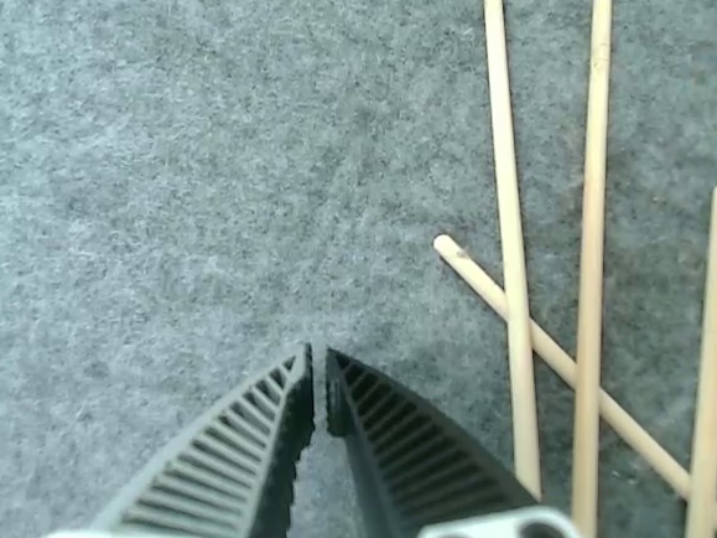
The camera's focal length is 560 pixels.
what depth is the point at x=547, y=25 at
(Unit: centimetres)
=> 17.5 centimetres
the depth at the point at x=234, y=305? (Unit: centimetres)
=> 15.1 centimetres
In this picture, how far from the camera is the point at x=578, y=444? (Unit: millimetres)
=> 138 millimetres
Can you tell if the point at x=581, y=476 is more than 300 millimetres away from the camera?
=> no
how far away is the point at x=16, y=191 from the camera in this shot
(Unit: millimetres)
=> 159 millimetres
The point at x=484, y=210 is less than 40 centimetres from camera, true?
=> yes
